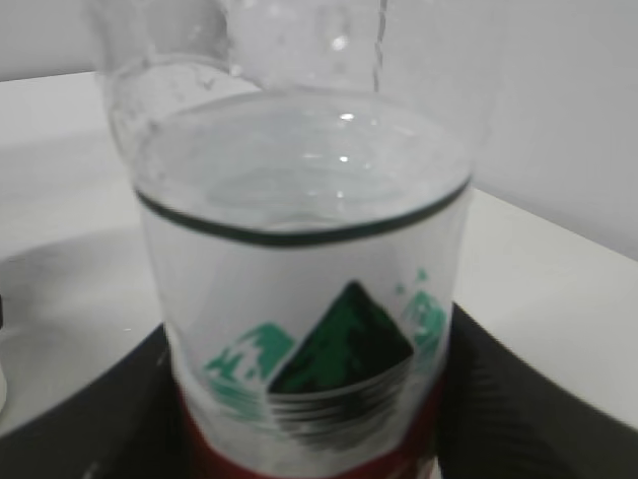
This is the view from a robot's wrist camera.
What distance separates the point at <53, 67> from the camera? 68.2cm
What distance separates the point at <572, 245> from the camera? 30.0cm
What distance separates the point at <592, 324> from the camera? 23.6cm
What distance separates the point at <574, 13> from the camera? 29.3cm
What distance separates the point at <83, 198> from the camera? 35.1cm
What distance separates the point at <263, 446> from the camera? 7.2cm
